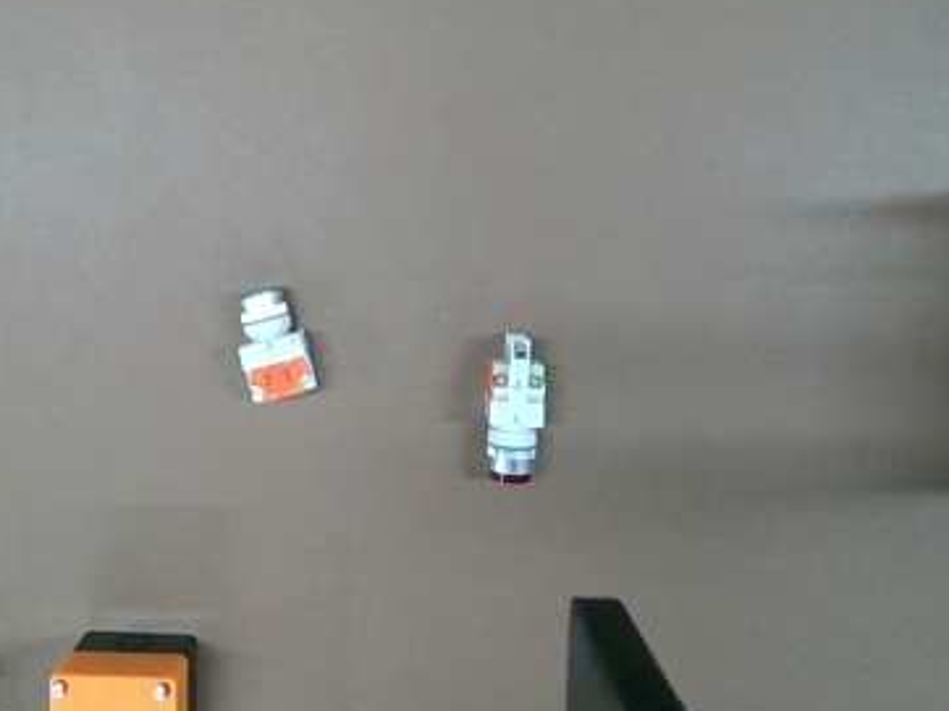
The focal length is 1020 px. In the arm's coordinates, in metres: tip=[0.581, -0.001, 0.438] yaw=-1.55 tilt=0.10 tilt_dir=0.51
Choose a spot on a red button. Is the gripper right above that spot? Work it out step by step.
Red button: at (515, 407)
Where the gripper would land: (354, 377)
Gap right in the picture ≈ 0.090 m
Gap up in the picture ≈ -0.014 m
Picture right, in the arm's axes = (cos(yaw), sin(yaw)) = (cos(-1.55), sin(-1.55)) = (0.021, -1.000)
Picture up, in the arm's axes = (-sin(yaw), cos(yaw)) = (1.000, 0.021)
Move = gap right × picture right + gap up × picture up = 0.090 × (0.021, -1.000) + (-0.014) × (1.000, 0.021) = (-0.012, -0.090) m
Goal = tip + move = (0.581, -0.001) + (-0.012, -0.090) = (0.569, -0.091) m
Length of the move = √((-0.012)² + (-0.090)²) = 0.091 m
Lined up (within 0.02 m)? 0.091 ≥ 0.02, so no
